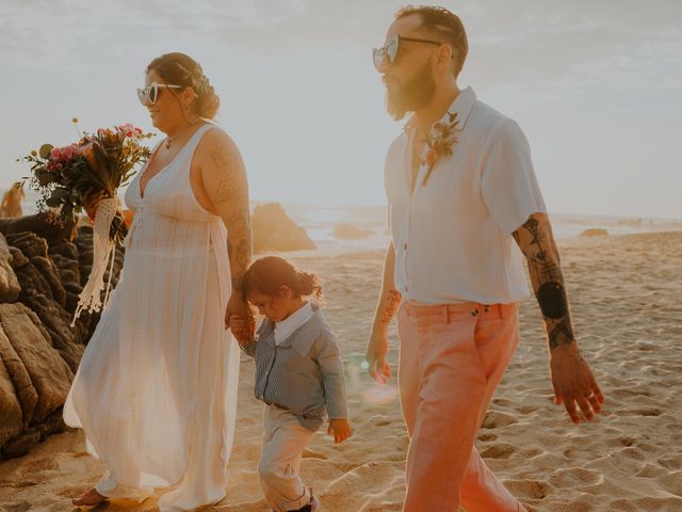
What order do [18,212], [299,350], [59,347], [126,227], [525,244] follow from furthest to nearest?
[18,212], [59,347], [126,227], [299,350], [525,244]

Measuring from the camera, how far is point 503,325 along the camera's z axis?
240 centimetres

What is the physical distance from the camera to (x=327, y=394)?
329 cm

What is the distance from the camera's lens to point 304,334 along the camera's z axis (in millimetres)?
3295

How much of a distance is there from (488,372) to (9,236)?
16.6 feet

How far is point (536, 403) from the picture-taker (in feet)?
19.2

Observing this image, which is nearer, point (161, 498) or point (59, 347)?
point (161, 498)

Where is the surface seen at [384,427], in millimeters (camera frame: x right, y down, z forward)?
(346, 1372, 5387)

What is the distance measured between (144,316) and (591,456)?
317cm

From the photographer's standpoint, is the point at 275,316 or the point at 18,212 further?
the point at 18,212

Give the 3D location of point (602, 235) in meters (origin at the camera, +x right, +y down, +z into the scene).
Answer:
(14.10, -1.12, 36.19)

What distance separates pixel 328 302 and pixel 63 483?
7.25 meters

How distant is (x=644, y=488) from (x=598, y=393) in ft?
7.92

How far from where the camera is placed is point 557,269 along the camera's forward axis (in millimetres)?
2266

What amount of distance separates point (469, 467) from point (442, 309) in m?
0.76

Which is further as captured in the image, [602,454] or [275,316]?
[602,454]

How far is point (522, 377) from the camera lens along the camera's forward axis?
676 centimetres

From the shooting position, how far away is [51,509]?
3.84 m

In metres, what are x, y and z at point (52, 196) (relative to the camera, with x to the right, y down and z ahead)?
(-1.71, -0.35, 3.99)

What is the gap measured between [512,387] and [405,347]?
4072 millimetres

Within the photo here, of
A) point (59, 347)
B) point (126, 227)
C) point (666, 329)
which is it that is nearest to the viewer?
point (126, 227)

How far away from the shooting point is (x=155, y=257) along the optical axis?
3.55 metres

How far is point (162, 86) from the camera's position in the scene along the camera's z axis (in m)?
3.46
